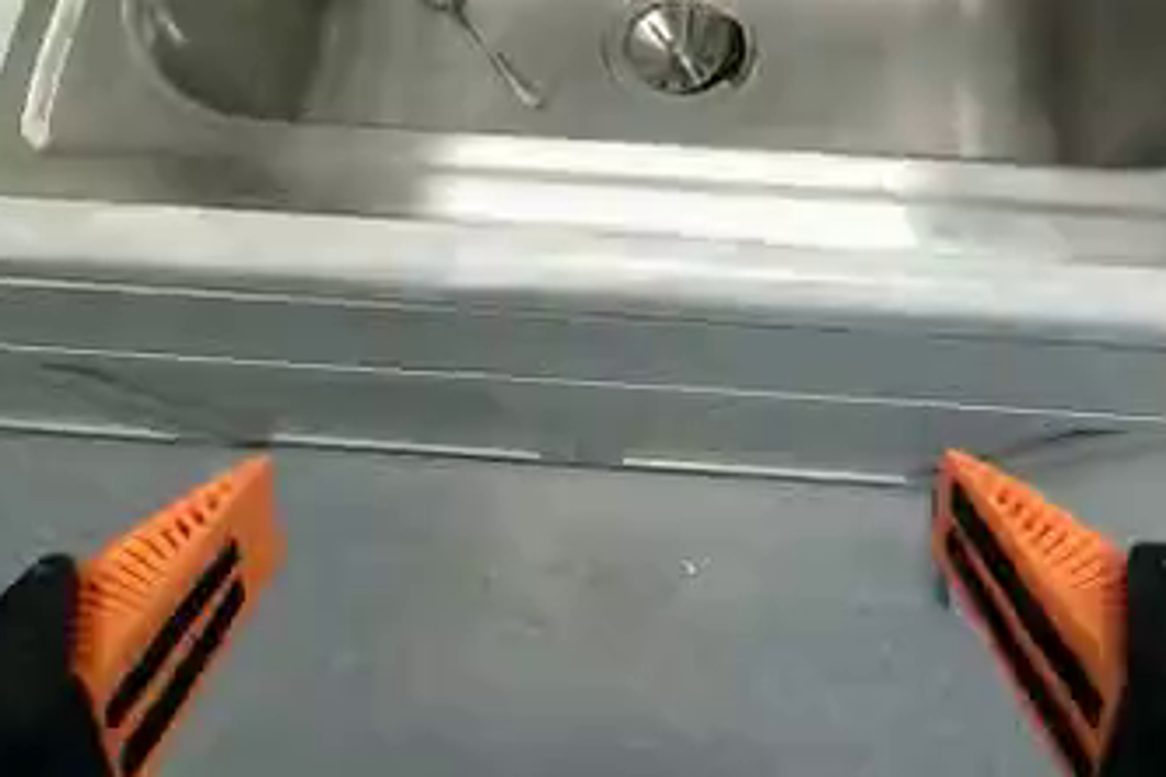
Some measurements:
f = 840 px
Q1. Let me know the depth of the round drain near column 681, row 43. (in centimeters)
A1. about 59.6 centimeters

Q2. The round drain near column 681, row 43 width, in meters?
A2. about 0.092 meters

